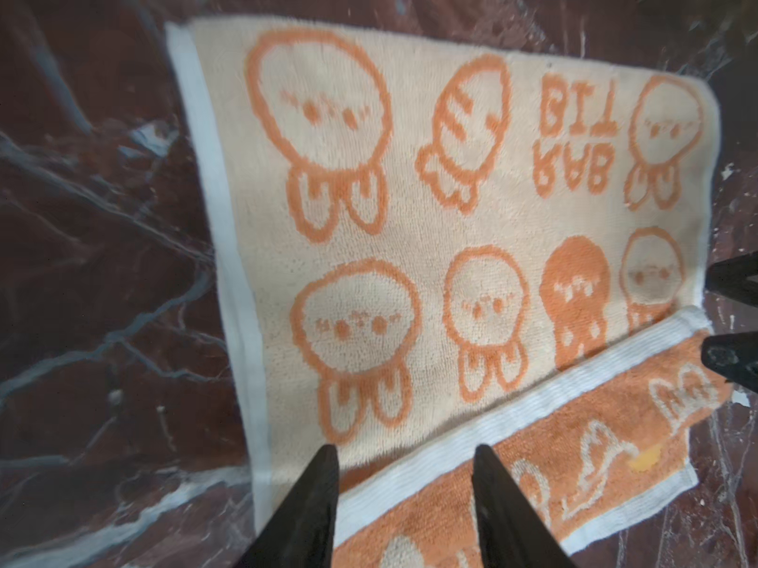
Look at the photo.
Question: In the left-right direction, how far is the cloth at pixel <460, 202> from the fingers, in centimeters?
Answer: 2.6 centimeters to the right

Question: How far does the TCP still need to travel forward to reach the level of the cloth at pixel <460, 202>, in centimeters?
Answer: About 8.0 centimeters

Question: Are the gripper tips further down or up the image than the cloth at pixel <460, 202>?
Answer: Down

